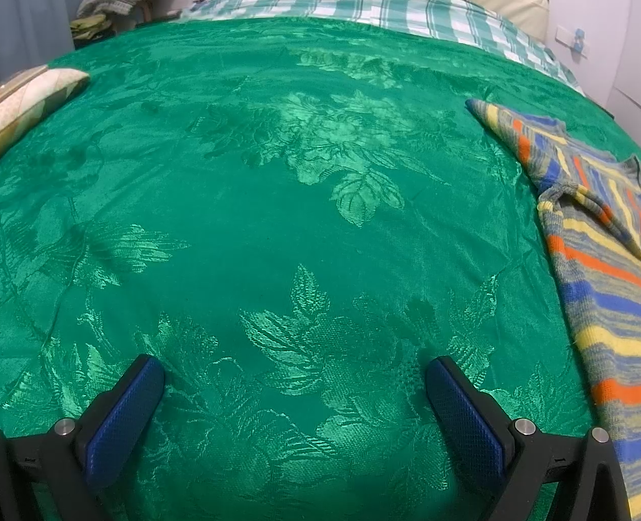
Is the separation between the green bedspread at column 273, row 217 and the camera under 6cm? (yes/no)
No
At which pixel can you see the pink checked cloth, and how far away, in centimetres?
There isn't a pink checked cloth in this view.
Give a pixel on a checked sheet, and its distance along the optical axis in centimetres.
column 375, row 4, 88.4cm
